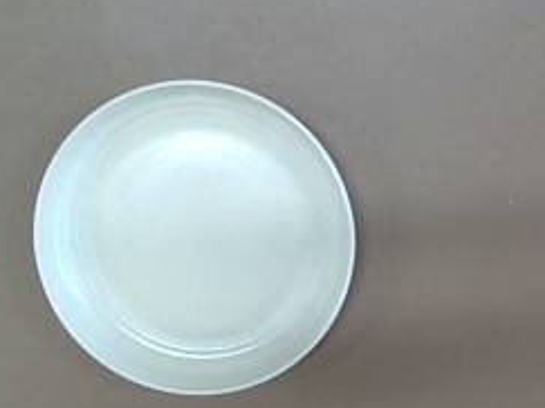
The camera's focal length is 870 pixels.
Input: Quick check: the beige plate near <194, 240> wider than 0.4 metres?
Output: no
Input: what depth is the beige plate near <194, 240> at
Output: The camera sees the beige plate near <194, 240> at a depth of 55 centimetres.
